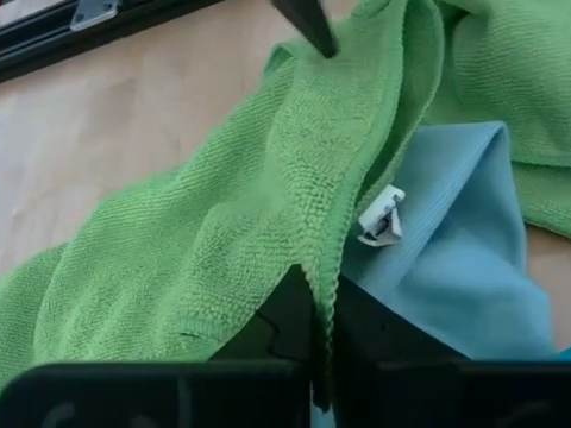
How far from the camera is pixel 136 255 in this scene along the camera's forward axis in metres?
0.21

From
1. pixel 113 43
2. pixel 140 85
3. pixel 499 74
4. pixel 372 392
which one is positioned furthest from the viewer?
pixel 113 43

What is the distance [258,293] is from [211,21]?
28.4 cm

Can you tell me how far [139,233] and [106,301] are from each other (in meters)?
0.04

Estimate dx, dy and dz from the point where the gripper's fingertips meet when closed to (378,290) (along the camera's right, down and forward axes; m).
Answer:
(0.022, 0.004, 0.014)

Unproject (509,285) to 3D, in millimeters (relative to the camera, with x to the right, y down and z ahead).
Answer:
(75, 24, 130)

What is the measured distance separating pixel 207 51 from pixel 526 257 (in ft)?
0.87

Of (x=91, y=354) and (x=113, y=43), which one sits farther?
(x=113, y=43)

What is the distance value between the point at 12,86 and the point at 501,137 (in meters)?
0.44

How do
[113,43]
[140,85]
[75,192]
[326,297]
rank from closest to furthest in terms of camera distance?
[326,297]
[75,192]
[140,85]
[113,43]

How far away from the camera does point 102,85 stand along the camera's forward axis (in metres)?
0.33

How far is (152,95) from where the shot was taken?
30.0 centimetres

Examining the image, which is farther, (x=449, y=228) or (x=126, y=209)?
(x=126, y=209)

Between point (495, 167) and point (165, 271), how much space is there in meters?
0.16

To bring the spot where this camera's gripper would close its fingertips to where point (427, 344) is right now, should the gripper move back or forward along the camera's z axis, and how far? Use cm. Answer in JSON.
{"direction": "back", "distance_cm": 4.6}

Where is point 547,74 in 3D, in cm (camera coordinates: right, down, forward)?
(10.8, -5.7, 16.0)

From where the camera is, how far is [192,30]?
1.084 feet

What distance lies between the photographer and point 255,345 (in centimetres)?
6.2

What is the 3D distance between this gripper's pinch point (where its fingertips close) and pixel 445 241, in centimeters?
5.9

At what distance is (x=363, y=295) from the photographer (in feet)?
0.28

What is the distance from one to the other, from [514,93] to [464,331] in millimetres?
110

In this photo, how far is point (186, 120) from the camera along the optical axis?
10.77 inches

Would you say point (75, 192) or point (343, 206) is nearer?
point (343, 206)

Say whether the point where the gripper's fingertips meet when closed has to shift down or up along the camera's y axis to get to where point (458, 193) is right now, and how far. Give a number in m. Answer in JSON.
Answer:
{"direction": "up", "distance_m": 0.028}

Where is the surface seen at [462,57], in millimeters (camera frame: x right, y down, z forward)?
(84, -74, 184)

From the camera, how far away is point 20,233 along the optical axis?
267 millimetres

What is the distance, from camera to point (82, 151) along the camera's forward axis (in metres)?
0.29
